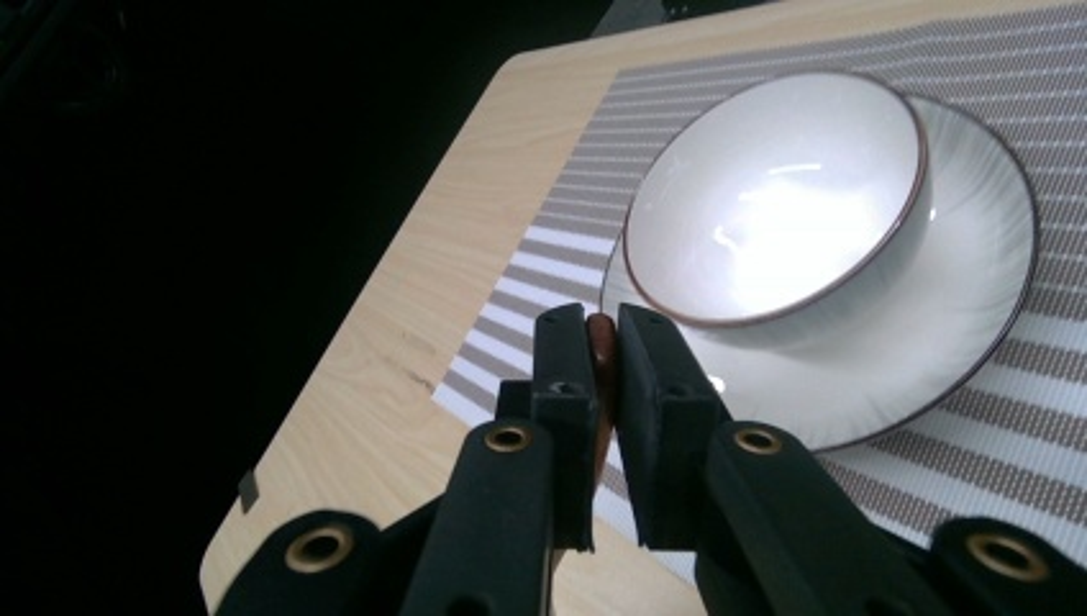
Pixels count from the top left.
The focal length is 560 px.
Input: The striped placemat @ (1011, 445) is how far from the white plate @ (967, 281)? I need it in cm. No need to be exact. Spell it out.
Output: Six centimetres
